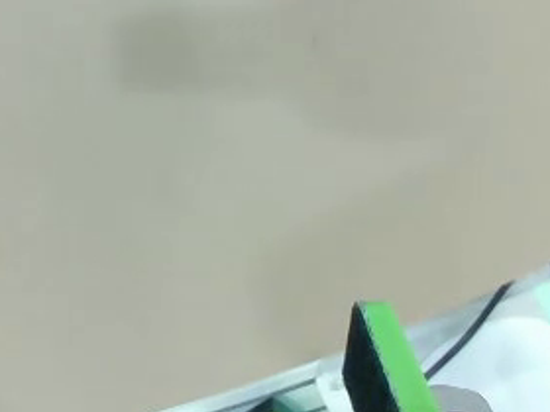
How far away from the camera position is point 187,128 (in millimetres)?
298

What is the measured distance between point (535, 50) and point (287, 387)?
330mm

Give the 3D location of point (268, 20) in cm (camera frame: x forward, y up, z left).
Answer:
(28.0, 7.4, 0.2)

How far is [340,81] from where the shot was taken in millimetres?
294

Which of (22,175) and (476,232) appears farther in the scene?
(476,232)

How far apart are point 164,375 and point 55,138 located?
13.7 cm

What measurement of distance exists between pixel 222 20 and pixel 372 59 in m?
0.06

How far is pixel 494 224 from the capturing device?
0.33 m

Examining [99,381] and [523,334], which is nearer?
[99,381]

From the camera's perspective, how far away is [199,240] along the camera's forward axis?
0.32 metres

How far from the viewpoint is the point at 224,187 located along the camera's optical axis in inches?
12.28

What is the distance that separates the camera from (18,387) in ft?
1.17

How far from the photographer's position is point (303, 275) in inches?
13.17

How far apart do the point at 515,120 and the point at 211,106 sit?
0.14m

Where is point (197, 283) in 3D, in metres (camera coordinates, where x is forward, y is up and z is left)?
(0.333, -0.037, 0.036)

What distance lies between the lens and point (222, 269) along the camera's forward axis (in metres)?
0.33

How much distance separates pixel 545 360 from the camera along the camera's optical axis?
0.48 metres

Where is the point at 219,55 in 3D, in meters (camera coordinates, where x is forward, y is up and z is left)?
(0.285, 0.061, 0.022)

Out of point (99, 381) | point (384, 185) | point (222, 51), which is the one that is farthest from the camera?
point (99, 381)

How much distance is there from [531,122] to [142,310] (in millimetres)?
201

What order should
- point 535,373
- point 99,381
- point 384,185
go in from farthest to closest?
point 535,373
point 99,381
point 384,185

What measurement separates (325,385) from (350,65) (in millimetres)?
300

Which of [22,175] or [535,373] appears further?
[535,373]
